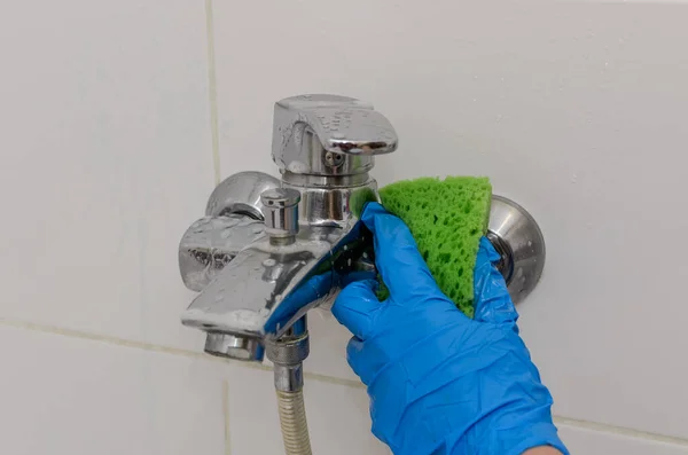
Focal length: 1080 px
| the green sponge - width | 3 inches |
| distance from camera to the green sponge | 22 inches |
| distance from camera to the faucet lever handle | 20 inches |
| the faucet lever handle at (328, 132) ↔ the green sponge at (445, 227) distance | 3 inches |
